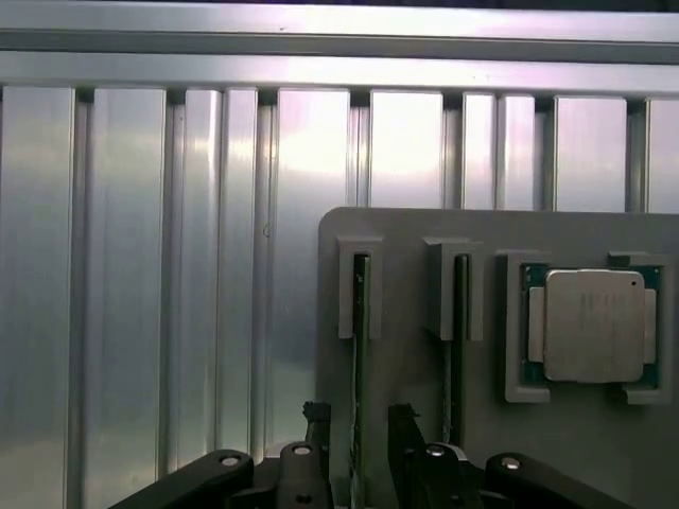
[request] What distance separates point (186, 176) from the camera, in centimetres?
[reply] 18.0 centimetres
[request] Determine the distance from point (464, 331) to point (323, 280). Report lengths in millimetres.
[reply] 59 millimetres
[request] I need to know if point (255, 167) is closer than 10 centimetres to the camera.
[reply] no
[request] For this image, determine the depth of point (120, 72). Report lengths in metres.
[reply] 0.179 metres
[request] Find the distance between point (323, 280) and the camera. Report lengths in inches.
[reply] 6.8 inches
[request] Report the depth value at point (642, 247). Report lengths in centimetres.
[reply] 17.1 centimetres
